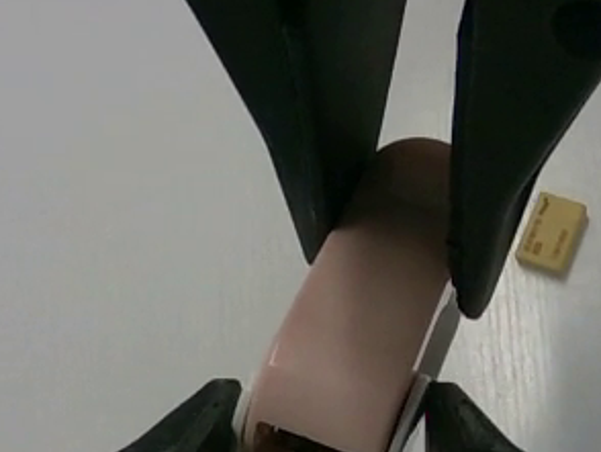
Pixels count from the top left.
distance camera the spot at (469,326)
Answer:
Roughly 0.354 meters.
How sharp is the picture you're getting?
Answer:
It is fairly soft and a bit grainy, with the fine details blurred.
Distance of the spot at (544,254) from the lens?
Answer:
Roughly 0.343 meters.
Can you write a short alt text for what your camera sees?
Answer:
Dark gripper fingers around a smooth pinkish object above a pale surface, with a small tan block off to the right.
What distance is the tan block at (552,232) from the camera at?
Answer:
Roughly 0.345 meters.
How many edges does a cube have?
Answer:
Twelve edges
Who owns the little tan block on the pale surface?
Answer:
I can't tell who owns it from a photo.
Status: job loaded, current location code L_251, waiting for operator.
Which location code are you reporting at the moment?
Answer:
L_251
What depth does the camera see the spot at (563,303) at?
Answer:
Roughly 0.343 meters.
